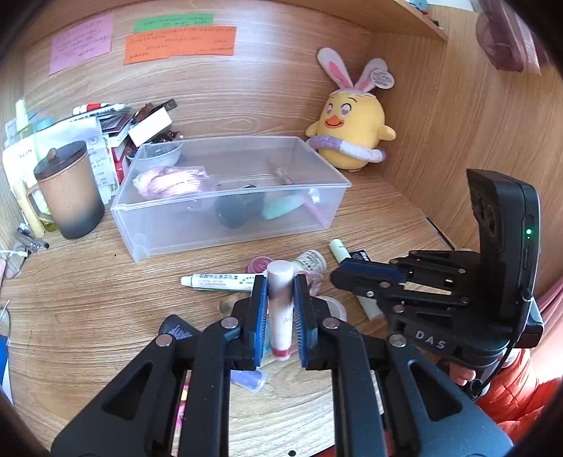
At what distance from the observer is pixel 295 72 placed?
37.3cm

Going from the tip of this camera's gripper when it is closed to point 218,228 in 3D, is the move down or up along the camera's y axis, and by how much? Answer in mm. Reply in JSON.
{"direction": "up", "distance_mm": 33}

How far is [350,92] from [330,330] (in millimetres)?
433

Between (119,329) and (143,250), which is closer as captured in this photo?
(119,329)

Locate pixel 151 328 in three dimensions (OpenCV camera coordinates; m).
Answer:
(-0.116, 0.091, 0.153)

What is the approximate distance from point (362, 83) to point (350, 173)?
205 mm

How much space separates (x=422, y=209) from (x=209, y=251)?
0.40m

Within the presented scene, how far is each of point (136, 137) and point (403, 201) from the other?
0.50m

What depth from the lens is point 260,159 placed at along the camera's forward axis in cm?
35.2

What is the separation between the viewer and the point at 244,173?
36.0cm

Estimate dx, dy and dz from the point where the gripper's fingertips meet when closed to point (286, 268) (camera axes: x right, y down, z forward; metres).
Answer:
(0.003, -0.012, -0.013)

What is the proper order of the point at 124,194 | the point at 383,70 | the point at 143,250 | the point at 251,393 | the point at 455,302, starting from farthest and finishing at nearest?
the point at 383,70
the point at 143,250
the point at 124,194
the point at 251,393
the point at 455,302

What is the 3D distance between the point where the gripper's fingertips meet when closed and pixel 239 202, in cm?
10.3

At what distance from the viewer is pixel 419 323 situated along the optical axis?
0.309ft

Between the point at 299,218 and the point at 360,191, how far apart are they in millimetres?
194

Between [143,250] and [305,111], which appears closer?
[143,250]

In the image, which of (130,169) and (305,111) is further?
(305,111)

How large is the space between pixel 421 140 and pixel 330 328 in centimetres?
42.1

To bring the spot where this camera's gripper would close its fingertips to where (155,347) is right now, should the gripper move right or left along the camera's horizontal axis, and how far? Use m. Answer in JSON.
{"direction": "left", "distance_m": 0.045}

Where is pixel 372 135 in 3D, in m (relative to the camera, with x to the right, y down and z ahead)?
(0.172, -0.173, 0.359)

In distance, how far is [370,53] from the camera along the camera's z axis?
36.2 centimetres

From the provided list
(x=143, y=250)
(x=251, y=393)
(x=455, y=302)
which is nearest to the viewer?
(x=455, y=302)

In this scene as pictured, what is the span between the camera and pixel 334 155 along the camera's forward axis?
391 mm

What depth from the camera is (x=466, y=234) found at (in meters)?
0.28

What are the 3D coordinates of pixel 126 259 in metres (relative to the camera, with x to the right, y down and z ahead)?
(-0.178, 0.038, 0.200)

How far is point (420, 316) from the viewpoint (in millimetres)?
104

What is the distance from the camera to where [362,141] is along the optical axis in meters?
0.36
